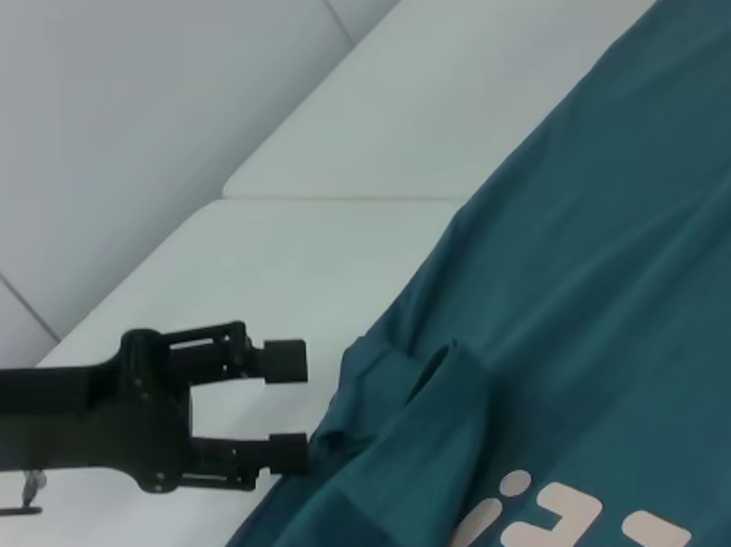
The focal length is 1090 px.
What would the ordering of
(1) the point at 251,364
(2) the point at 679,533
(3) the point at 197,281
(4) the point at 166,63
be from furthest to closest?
1. (4) the point at 166,63
2. (3) the point at 197,281
3. (1) the point at 251,364
4. (2) the point at 679,533

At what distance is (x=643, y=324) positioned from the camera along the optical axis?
1.568ft

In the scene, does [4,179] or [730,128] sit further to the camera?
[4,179]

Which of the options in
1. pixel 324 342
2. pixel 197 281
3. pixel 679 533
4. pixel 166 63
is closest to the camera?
pixel 679 533

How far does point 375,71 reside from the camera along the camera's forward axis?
939 mm

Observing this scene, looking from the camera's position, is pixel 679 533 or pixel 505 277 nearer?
pixel 679 533

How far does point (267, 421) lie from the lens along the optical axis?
59.8 centimetres

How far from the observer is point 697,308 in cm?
46.8

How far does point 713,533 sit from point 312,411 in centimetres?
25.2

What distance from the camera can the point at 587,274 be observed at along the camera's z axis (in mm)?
527

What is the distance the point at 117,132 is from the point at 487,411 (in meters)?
0.55

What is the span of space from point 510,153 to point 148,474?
31.4cm

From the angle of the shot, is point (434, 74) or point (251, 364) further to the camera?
point (434, 74)

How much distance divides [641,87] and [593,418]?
10.22 inches

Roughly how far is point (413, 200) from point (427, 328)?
0.16 metres

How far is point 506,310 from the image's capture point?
1.776 feet

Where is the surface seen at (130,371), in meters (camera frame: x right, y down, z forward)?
(-0.101, 0.042, 0.465)

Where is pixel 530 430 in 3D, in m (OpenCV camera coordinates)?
(0.069, 0.066, 0.465)

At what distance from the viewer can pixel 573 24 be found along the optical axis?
77.3 cm

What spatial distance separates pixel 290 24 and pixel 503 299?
1.760 feet

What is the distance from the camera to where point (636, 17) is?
72.3 centimetres

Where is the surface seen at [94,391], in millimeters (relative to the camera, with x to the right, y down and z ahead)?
(-118, 52, 471)

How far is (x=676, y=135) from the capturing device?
0.58 m
